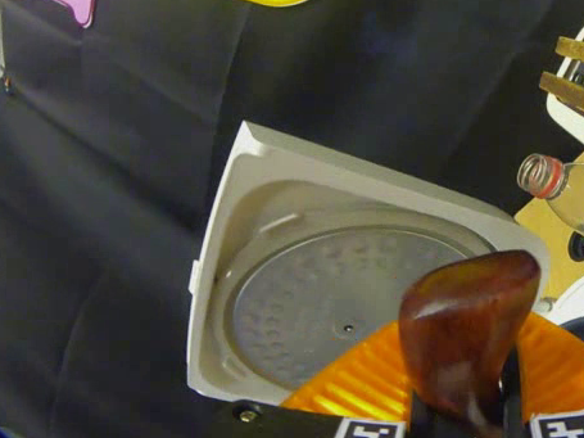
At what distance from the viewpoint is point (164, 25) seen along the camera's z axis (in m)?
0.585

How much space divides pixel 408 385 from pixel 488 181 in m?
0.546

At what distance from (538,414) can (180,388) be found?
4.118ft

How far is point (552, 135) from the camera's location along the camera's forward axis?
476 mm

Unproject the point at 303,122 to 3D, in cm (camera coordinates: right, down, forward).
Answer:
(1.4, -15.8, 60.0)

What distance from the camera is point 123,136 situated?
77.7 centimetres

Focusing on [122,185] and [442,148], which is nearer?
[442,148]

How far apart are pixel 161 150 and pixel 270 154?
651 millimetres

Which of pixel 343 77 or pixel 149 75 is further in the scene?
pixel 149 75

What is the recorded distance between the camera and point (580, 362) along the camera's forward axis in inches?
3.49

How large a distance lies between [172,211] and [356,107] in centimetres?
46.8

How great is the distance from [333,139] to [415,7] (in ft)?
0.809

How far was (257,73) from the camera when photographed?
22.64 inches

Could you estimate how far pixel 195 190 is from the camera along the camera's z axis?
2.574 ft

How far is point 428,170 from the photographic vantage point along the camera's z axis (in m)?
0.577

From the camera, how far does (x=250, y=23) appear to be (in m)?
0.526

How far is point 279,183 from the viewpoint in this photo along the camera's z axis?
180mm

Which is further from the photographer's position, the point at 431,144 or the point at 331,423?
the point at 431,144

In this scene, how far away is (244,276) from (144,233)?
74.3 centimetres

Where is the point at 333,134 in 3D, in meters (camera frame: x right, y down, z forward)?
(0.058, -0.139, 0.593)

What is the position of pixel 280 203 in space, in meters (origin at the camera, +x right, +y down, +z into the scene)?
(-0.005, -0.007, 0.187)

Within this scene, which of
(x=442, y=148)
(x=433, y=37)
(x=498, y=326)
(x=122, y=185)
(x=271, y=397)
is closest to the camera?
(x=498, y=326)

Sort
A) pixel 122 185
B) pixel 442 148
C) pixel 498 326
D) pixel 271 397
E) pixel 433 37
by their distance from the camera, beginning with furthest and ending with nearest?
pixel 122 185 → pixel 442 148 → pixel 433 37 → pixel 271 397 → pixel 498 326
